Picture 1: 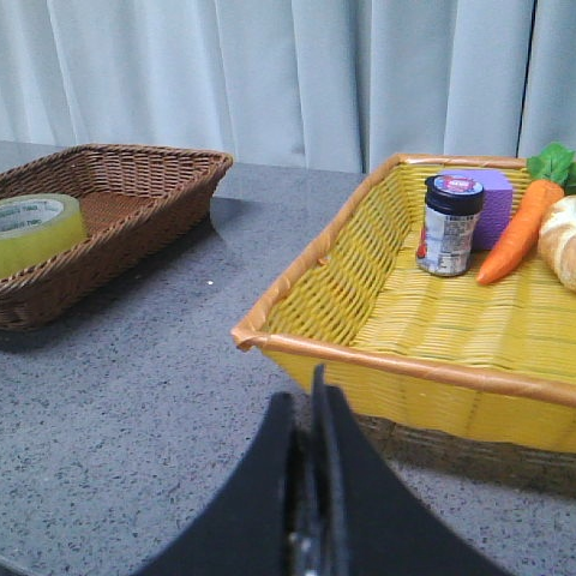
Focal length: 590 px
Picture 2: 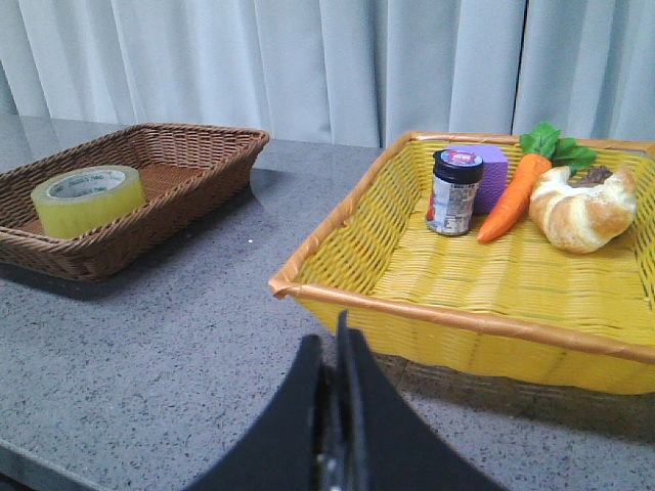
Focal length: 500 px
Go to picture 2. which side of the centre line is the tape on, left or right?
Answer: Left
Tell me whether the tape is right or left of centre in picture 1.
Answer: Left
